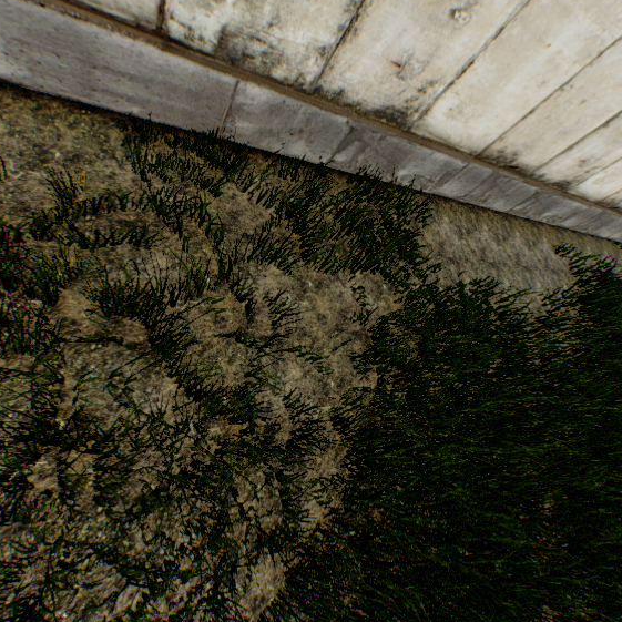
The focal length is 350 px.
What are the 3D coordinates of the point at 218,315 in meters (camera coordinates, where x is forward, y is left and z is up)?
(2.93, 0.75, -0.04)

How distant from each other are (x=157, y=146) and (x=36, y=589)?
3.22 m

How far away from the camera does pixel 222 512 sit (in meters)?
2.20

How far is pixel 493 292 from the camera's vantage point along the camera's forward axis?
17.1 ft

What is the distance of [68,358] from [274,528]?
1824mm

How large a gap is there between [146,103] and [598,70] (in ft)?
14.1

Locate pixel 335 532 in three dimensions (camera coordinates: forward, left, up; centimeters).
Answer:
(250, -18, -160)

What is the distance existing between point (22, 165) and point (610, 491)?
6.85 m

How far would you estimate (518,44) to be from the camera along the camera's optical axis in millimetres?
3126

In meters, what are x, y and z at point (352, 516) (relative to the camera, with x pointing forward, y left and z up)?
(2.61, -0.31, -1.54)

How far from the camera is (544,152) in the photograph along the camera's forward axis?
467cm

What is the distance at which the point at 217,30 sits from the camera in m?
2.58

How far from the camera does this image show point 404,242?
4239 millimetres

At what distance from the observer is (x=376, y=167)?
424 centimetres

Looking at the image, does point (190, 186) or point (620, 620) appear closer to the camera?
point (190, 186)

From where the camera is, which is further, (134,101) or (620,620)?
(620,620)

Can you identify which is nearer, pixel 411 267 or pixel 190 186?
pixel 190 186

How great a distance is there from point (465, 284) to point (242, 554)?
12.9ft

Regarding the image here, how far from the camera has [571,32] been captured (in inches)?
123

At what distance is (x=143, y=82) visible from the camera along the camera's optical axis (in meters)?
2.78

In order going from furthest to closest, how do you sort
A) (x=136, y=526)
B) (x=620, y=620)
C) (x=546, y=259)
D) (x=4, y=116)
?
(x=546, y=259) > (x=620, y=620) > (x=4, y=116) > (x=136, y=526)

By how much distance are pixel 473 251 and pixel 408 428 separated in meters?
3.49

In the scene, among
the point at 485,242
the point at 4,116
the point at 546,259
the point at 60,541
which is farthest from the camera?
the point at 546,259
